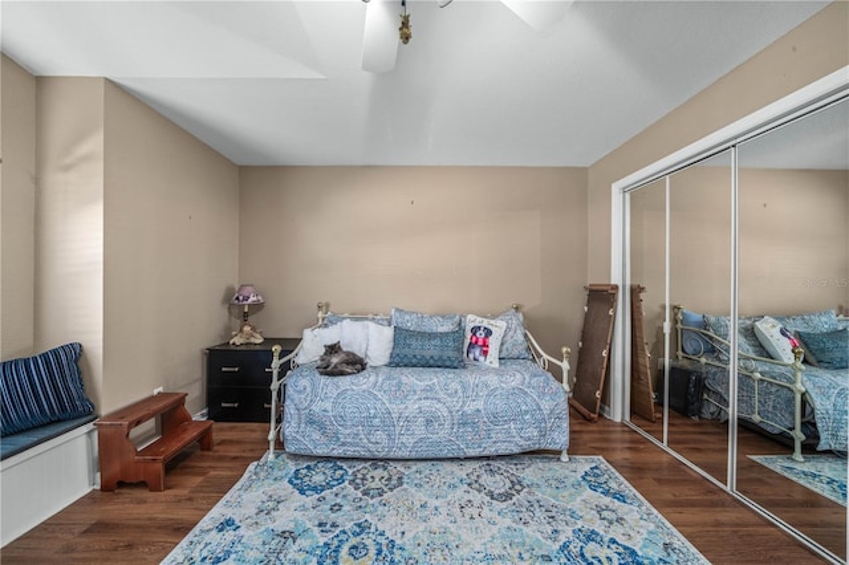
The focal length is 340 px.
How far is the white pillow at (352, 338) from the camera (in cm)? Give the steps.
Opposite edges: (366, 321), (366, 361)
True size ≈ 35.9 cm
Apparent size = 361 − 321 = 40 px
Depth = focal length × true size / apparent size = 340 × 35.9 / 40 = 305.1 cm
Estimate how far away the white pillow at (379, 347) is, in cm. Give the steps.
Opposite edges: (380, 325), (376, 366)
True size ≈ 36.6 cm
Apparent size = √((380 − 376)² + (366 − 325)²) = 41 px
Depth = focal length × true size / apparent size = 340 × 36.6 / 41 = 303.5 cm
